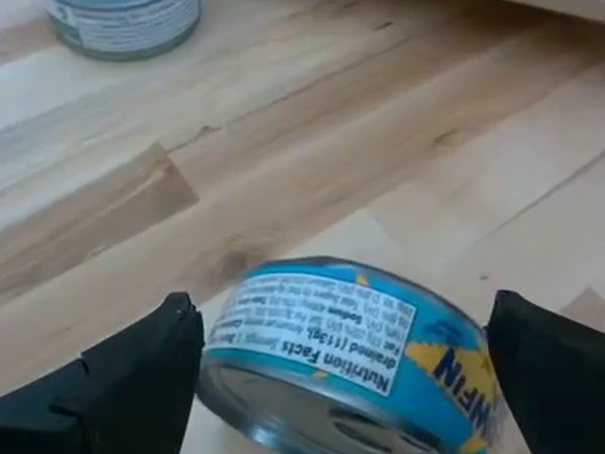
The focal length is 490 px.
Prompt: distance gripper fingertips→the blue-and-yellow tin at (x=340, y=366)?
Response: About 0.012 m straight-line.

